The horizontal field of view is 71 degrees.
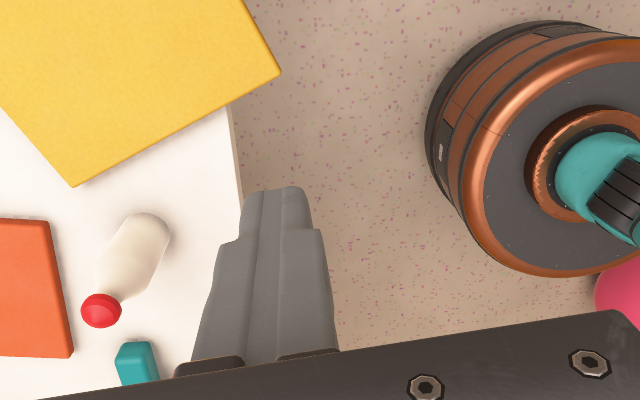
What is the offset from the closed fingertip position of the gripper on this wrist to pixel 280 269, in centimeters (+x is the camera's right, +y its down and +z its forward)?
(0.4, 1.1, -4.6)

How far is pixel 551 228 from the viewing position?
42.67 inches

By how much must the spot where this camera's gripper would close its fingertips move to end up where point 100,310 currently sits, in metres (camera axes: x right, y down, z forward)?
(-0.224, 0.115, 0.338)

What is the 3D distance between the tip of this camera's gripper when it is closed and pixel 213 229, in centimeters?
52.7

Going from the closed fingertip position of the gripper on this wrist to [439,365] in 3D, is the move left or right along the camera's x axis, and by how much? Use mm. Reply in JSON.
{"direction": "right", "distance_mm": 29}

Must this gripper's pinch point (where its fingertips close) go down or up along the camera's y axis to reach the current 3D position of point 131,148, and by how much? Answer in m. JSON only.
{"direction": "up", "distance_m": 0.070}

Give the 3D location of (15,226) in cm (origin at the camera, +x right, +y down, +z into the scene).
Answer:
(-41.7, 3.6, 61.9)

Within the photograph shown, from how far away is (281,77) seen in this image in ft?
4.37

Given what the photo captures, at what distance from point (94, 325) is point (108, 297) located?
0.107 feet

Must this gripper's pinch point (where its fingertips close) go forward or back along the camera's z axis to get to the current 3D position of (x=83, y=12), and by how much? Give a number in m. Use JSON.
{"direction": "forward", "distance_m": 0.349}

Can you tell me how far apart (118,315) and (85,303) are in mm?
37

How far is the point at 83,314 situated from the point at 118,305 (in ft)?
0.12

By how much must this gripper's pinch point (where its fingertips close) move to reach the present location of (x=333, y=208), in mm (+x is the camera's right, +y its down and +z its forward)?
(59, 24, 1384)

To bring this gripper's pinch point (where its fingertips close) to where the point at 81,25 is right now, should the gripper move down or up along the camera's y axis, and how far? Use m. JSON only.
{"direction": "up", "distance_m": 0.200}

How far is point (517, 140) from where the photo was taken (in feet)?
3.21

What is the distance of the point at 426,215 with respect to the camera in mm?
1563

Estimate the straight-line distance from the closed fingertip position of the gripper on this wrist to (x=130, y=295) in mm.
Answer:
463

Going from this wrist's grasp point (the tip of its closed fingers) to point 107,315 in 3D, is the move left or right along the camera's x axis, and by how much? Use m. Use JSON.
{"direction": "left", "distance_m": 0.218}

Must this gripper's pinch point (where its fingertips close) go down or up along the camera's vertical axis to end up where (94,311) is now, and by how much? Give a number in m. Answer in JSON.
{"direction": "down", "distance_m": 0.116}

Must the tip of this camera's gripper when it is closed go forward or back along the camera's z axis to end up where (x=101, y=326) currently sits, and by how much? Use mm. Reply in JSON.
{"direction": "forward", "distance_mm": 347}
